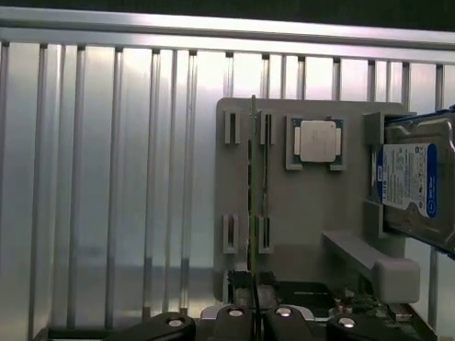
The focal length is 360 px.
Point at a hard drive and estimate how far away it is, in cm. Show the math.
Pixel: (434, 163)
Endpoints: (430, 244), (441, 112)
Size in pixels = √((441 − 430)² + (244 − 112)²) = 132 px
Real size ≈ 10.3 cm
Depth = focal length × real size / size in pixels = 360 × 10.3 / 132 = 28.1 cm
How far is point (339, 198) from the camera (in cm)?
39.1
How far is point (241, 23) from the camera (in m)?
0.40
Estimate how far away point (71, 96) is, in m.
0.39
